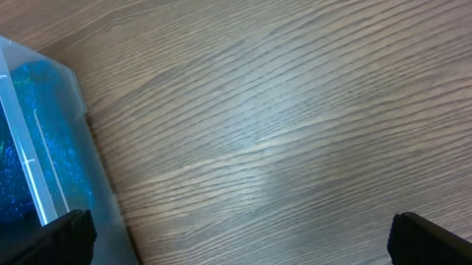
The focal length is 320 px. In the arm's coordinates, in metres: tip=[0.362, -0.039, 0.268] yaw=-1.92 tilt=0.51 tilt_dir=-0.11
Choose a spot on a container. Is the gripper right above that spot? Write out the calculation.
Container: at (18, 105)
Going straight down, the gripper lands at: (274, 156)
Gap right in the picture ≈ -0.222 m
Gap up in the picture ≈ 0.050 m
Picture right, in the arm's axes = (cos(yaw), sin(yaw)) = (cos(-1.92), sin(-1.92)) = (-0.342, -0.940)
Picture up, in the arm's axes = (-sin(yaw), cos(yaw)) = (0.940, -0.342)
Move = gap right · picture right + gap up · picture up = -0.222 · (-0.342, -0.940) + 0.050 · (0.940, -0.342) = (0.123, 0.192) m
New position = tip + move = (0.362, -0.039) + (0.123, 0.192) = (0.485, 0.153) m
Distance to move = √(0.123² + 0.192²) = 0.228 m
Lined up (within 0.02 m)? 0.228 ≥ 0.02, so no
